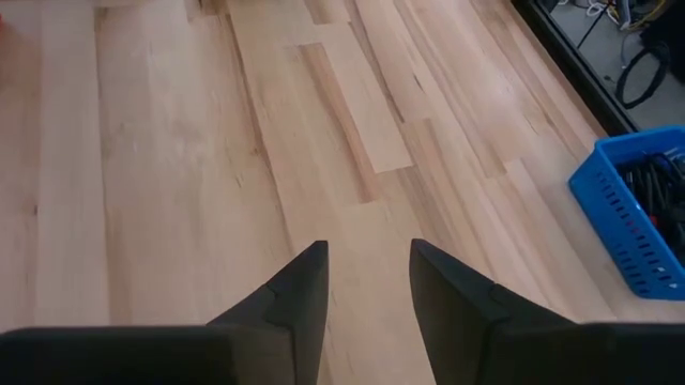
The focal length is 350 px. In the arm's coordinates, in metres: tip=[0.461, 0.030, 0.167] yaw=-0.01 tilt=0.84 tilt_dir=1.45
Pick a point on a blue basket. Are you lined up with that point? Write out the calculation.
Blue basket: pixel (650, 267)
Spot straight below the gripper: (325, 323)
Offset right in the picture ≈ 0.273 m
Offset up in the picture ≈ 0.046 m
Picture right, in the arm's axes = (cos(yaw), sin(yaw)) = (cos(-0.01), sin(-0.01)) = (1.000, -0.010)
Picture up, in the arm's axes = (-sin(yaw), cos(yaw)) = (0.010, 1.000)
Move = offset right * picture right + offset up * picture up = 0.273 * (1.000, -0.010) + 0.046 * (0.010, 1.000) = (0.273, 0.043) m
New position = tip + move = (0.461, 0.030) + (0.273, 0.043) = (0.734, 0.073) m
Length of the move = sqrt(0.273^2 + 0.043^2) = 0.276 m
Lined up (within 0.02 m)? 0.276 >= 0.02, so no
